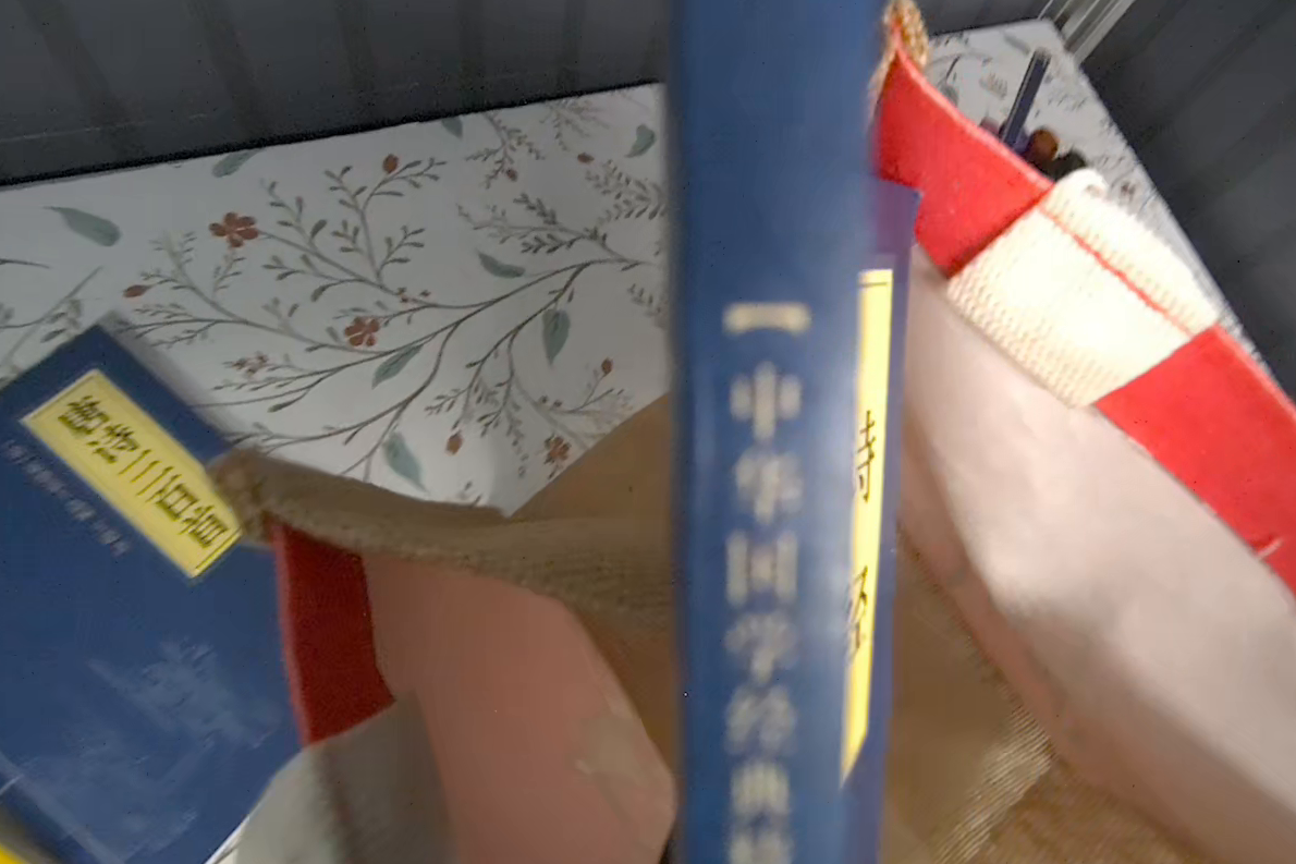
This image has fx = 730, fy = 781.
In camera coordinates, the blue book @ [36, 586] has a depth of 0.279 m.
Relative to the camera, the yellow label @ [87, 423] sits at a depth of 0.301 m.
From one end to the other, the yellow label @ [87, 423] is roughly 0.092 m.
